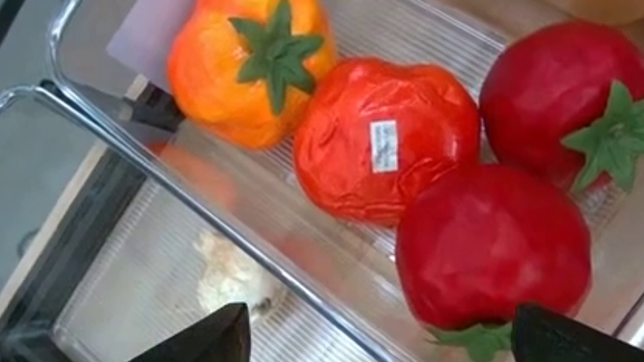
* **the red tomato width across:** 7.7 cm
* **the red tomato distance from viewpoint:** 19.8 cm
